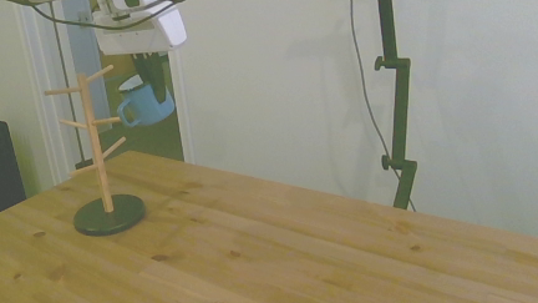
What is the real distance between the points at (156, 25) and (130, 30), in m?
0.07
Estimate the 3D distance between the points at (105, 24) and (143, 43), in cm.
9.9
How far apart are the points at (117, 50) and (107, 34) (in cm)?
3.3
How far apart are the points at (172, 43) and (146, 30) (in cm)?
5.6
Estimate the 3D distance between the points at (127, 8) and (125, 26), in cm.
6.2
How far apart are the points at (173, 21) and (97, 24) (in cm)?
17.8
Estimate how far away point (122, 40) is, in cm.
84.7
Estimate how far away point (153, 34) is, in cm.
78.5
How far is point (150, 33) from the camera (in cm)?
79.0
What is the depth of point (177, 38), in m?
0.77
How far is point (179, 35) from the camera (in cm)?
77.4
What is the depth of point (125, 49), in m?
0.85
